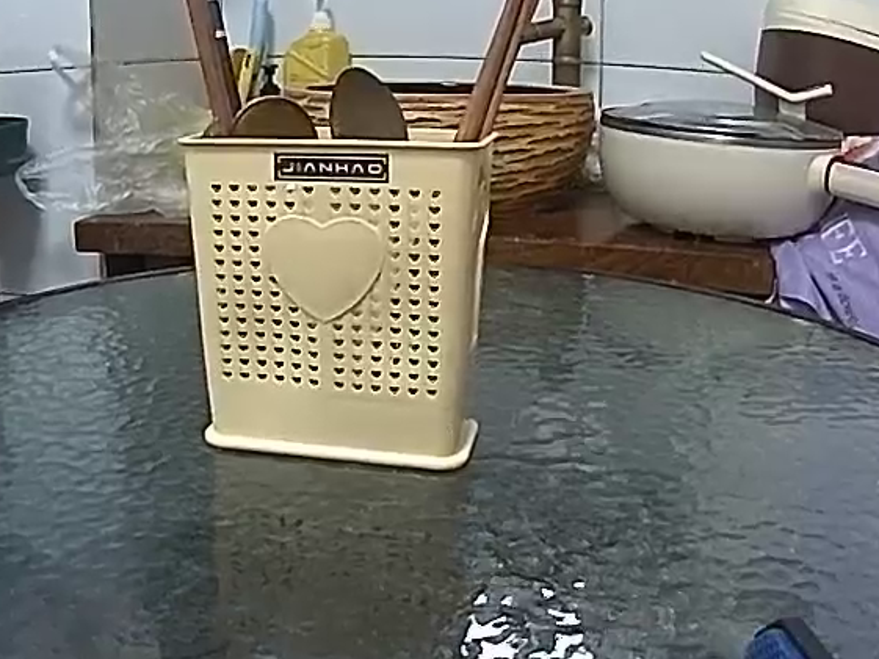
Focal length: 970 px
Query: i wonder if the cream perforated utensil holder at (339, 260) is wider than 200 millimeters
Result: No
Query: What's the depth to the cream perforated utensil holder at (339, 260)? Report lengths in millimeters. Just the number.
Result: 443
